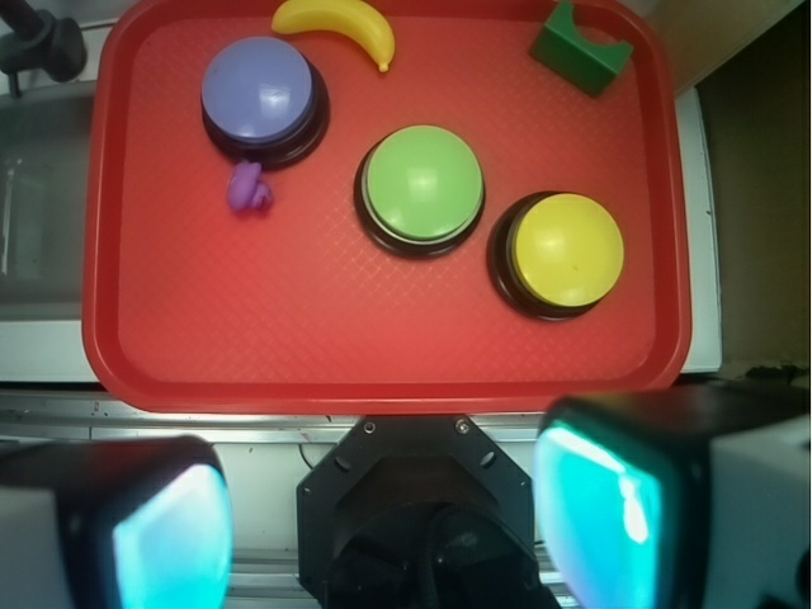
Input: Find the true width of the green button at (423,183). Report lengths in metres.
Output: 0.072m
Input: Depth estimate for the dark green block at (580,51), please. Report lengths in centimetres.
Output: 27.1cm
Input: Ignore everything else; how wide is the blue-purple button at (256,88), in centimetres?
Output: 8.3cm
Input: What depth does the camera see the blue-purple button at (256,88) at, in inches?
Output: 10.0in
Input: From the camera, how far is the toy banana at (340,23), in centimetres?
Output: 27.8cm
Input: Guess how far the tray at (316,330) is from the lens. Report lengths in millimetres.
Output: 281mm
